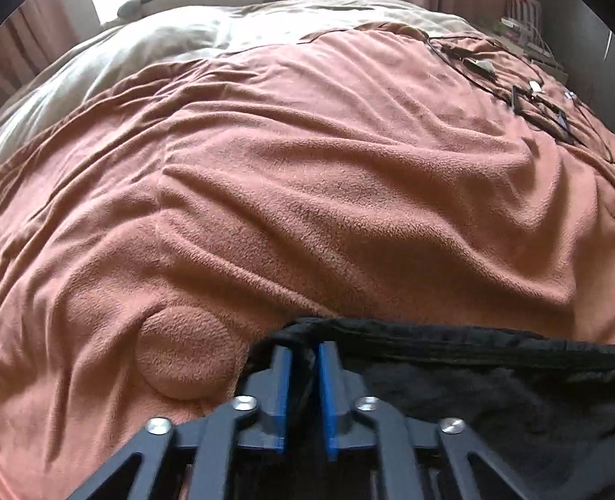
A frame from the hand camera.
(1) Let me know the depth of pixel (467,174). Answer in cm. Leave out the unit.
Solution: 13.0
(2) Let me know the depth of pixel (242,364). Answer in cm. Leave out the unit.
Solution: 11.3
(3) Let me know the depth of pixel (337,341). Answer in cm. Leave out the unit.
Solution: 10.9
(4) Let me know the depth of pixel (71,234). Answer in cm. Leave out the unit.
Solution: 15.3
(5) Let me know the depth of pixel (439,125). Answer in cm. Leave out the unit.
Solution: 18.5
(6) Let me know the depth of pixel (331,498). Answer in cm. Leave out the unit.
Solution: 7.9
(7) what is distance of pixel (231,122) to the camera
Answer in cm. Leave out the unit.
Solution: 20.9
